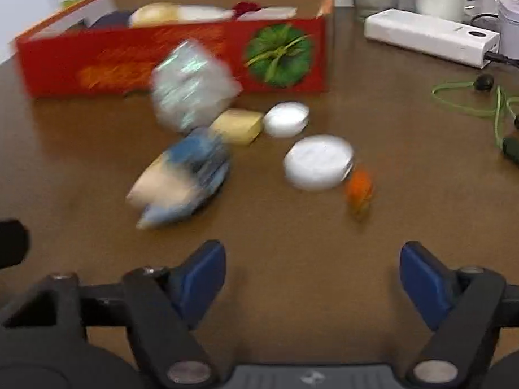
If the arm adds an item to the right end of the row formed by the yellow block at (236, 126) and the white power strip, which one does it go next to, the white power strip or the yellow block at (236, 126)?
the white power strip

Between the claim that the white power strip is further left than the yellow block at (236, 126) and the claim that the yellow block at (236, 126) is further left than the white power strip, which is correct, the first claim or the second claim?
the second claim

